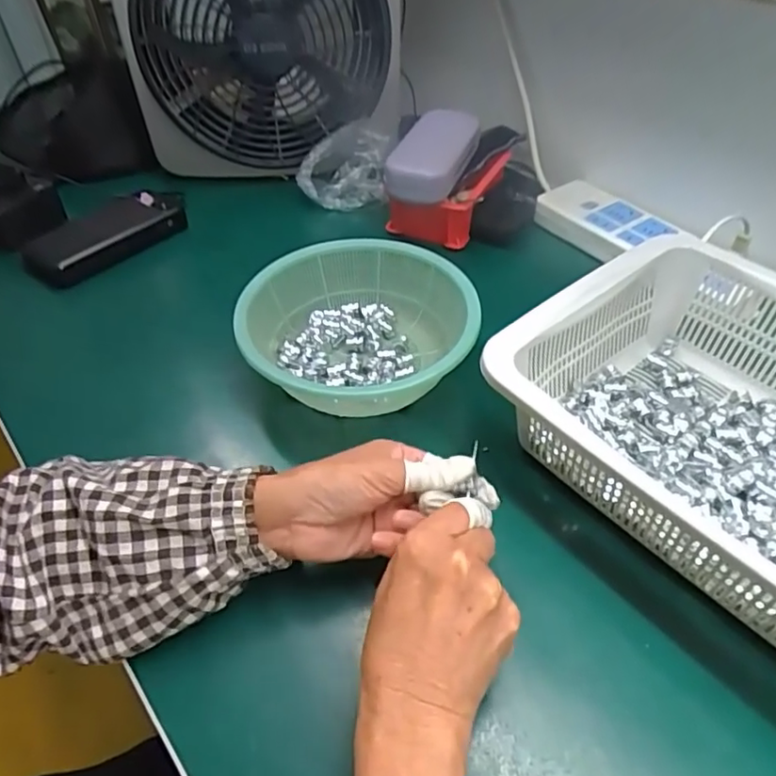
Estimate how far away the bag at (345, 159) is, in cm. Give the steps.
Edges: (295, 177), (383, 177)
Real size ≈ 10.0 cm
Apparent size = 383 - 295 = 88 px
Focal length ≈ 590 px
Distance = focal length × real size / apparent size = 590 × 10.0 / 88 = 67.0 cm
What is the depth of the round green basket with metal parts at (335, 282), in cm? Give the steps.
Edges: (232, 326), (481, 326)
Real size ≈ 20.4 cm
Apparent size = 481 - 232 = 249 px
Distance = focal length × real size / apparent size = 590 × 20.4 / 249 = 48.3 cm
